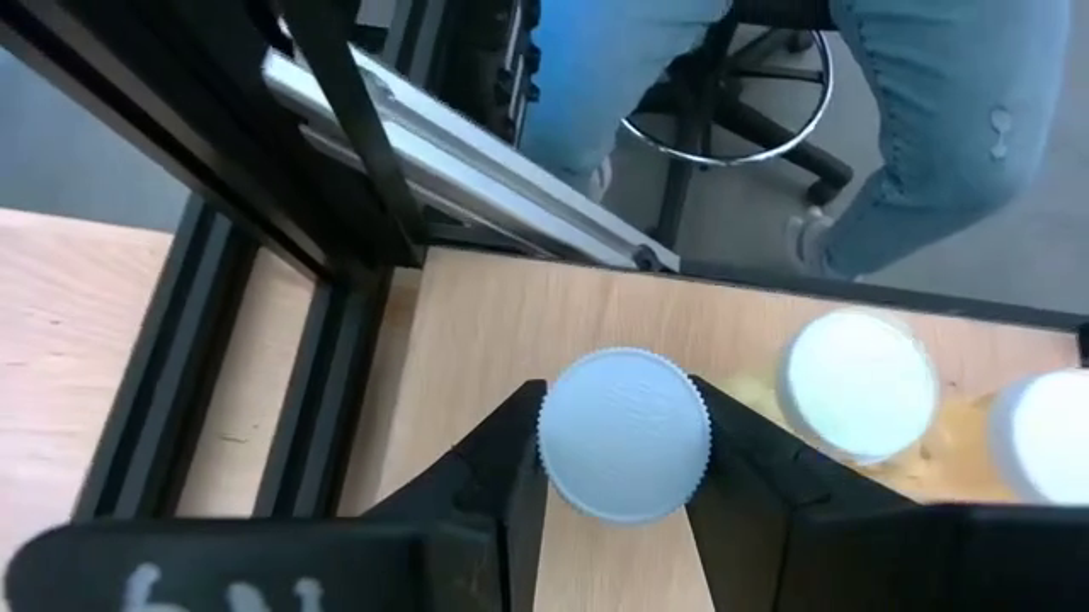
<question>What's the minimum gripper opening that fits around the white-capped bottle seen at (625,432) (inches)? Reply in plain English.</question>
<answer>A gripper closing on the white-capped bottle seen at (625,432) needs an opening of about 1.0 in.</answer>
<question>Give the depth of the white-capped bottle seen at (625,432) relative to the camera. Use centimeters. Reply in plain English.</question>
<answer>Relative to the camera, the white-capped bottle seen at (625,432) sits at a depth of 8.4 cm.</answer>
